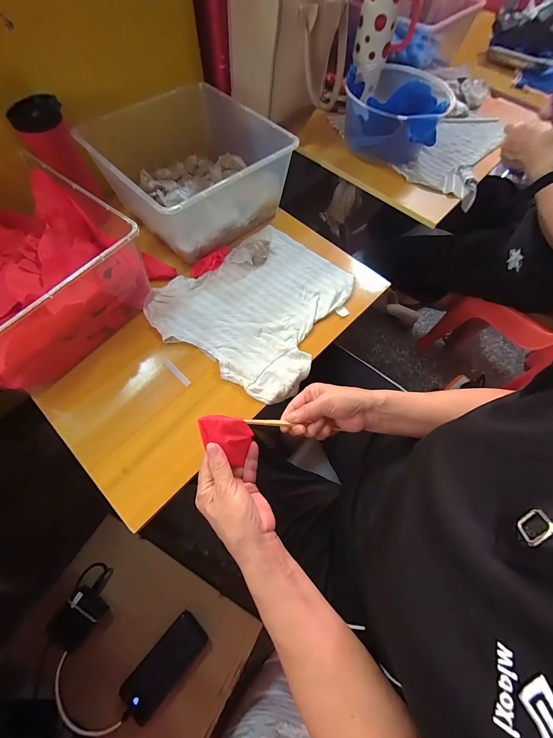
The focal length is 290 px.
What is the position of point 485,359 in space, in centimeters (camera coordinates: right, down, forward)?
(79.6, -3.6, 108.4)

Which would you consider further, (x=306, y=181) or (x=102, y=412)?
(x=306, y=181)

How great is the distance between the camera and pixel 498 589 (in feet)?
0.545

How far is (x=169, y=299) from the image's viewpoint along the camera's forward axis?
1.724ft

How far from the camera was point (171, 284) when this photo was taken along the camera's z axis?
531mm

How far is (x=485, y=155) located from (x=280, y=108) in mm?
515

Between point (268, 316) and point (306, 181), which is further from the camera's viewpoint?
point (306, 181)

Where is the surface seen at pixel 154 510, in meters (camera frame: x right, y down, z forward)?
(-0.163, 0.189, 0.381)

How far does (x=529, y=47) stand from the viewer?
0.966m

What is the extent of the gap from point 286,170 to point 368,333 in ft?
2.258

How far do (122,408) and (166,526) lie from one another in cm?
42.1

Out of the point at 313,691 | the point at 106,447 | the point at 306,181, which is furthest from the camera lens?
the point at 306,181

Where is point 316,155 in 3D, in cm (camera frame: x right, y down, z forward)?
(9.2, -49.2, 65.8)

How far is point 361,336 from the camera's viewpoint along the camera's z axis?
108.0cm

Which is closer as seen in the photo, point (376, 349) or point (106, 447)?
point (106, 447)

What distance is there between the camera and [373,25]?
0.636 m

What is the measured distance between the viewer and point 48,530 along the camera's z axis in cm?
83.7

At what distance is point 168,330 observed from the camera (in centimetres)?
49.6

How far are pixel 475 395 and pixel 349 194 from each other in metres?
0.689

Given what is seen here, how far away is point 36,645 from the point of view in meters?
0.645

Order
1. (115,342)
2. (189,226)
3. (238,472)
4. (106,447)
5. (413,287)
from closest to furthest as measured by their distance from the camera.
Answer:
(238,472) → (106,447) → (115,342) → (189,226) → (413,287)

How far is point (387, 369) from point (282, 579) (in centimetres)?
89.0

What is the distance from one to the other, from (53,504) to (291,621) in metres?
0.969
